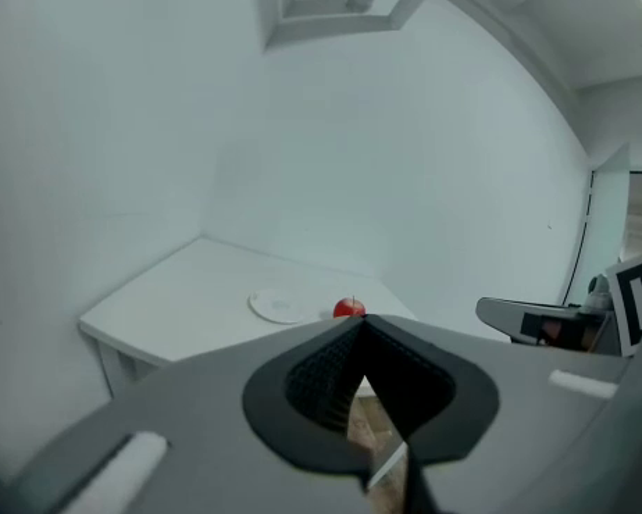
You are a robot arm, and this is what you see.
Q1. So how far away from us is the surface at (256, 121) in this picture?
A1. Roughly 70.6 centimeters.

Q2. Depth-wise, the surface at (505, 282) or the surface at (510, 127): which comes first?
A2. The surface at (510, 127).

Q3. Let me know the depth of the surface at (285, 239).
A3. Roughly 85.2 centimeters.

Q4. How far from the camera would you say the surface at (432, 200) is?
A4. Roughly 87.9 centimeters.

